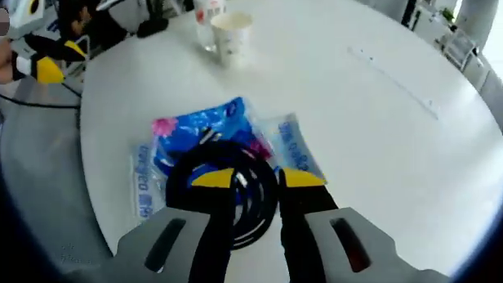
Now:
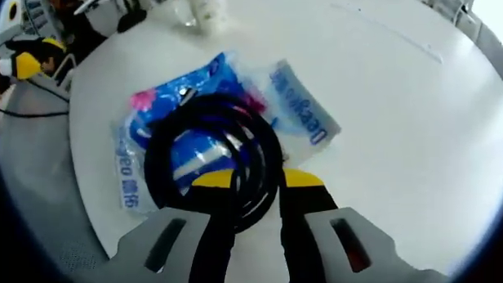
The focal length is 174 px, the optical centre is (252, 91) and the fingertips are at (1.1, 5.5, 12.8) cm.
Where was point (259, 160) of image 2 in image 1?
[259, 195]
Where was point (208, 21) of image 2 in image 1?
[229, 56]
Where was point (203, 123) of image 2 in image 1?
[218, 160]
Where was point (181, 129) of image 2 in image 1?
[199, 163]
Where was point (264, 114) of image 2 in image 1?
[269, 160]
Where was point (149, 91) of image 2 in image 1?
[170, 120]
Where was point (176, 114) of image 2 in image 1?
[196, 151]
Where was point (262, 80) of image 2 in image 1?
[271, 131]
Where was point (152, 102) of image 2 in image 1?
[172, 131]
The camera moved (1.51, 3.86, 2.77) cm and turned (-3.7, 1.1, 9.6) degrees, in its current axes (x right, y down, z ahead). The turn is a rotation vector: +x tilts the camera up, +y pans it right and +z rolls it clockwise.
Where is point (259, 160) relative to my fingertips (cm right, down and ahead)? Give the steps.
In image 1: (259, 195)
Lens distortion: too large to triangulate
Depth by eye ≈ 12.0 cm
Right of the camera ≈ 0.6 cm
Down from the camera ≈ 5.0 cm
Offset = (right, down, depth) - fingertips = (0.6, 5.0, 12.0) - (1.1, 5.5, 12.8) = (-0.5, -0.5, -0.8) cm
Would the fingertips close on that exact spot? yes
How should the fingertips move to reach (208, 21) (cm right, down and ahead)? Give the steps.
In image 1: (229, 56)
Lens distortion: too large to triangulate
Depth by eye ≈ 24.5 cm
Right of the camera ≈ -6.7 cm
Down from the camera ≈ -10.8 cm
Offset = (right, down, depth) - fingertips = (-6.7, -10.8, 24.5) - (1.1, 5.5, 12.8) = (-7.8, -16.3, 11.7) cm
Would the fingertips close on that exact spot? no
